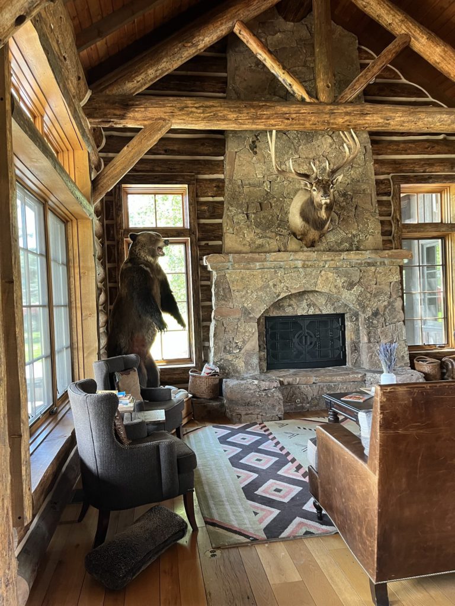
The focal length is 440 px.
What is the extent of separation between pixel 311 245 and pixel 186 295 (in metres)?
1.93

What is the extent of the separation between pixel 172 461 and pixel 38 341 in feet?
4.31

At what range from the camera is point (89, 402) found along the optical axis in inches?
102

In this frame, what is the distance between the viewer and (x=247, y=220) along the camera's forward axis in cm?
587

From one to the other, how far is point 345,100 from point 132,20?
2.30 metres

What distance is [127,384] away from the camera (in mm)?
3914

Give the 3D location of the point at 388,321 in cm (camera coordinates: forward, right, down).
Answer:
(604, 221, 25)

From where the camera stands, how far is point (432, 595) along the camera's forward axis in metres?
2.17

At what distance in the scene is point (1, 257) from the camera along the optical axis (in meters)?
1.90

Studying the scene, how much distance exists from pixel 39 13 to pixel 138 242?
249 centimetres

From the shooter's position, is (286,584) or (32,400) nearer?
(286,584)

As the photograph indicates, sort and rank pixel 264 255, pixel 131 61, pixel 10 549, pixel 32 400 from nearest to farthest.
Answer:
1. pixel 10 549
2. pixel 32 400
3. pixel 131 61
4. pixel 264 255

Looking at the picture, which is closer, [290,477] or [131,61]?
[290,477]

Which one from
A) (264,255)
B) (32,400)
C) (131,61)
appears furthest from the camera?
(264,255)

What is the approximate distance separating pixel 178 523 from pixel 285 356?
360 centimetres

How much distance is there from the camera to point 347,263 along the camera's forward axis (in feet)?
19.4

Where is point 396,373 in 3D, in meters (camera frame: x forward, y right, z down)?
(5.75, 2.20, 0.91)

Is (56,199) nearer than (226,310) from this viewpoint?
Yes

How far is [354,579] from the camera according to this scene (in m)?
2.30

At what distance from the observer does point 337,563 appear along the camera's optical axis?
245cm

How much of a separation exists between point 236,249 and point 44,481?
13.1ft

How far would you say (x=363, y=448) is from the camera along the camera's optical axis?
2225mm

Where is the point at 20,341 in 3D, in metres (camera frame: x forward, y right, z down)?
(1.97, -0.93, 0.17)
